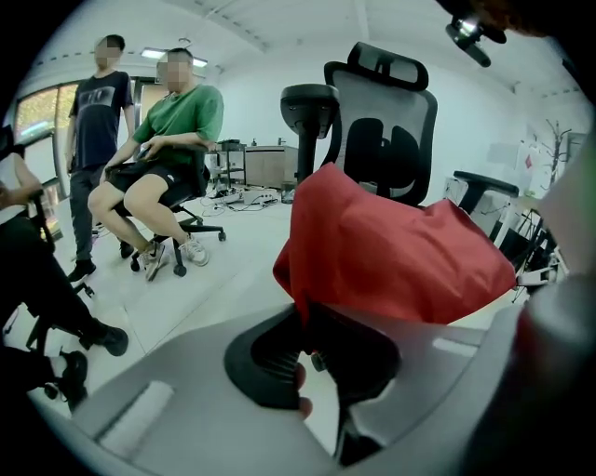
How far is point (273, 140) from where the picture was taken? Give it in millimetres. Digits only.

2093

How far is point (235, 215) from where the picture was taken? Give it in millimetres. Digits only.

1283

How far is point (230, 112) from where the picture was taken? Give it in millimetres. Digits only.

2066

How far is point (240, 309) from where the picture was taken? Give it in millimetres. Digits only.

495

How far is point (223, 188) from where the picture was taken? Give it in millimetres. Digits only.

2155

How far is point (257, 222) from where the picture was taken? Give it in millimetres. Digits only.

1186

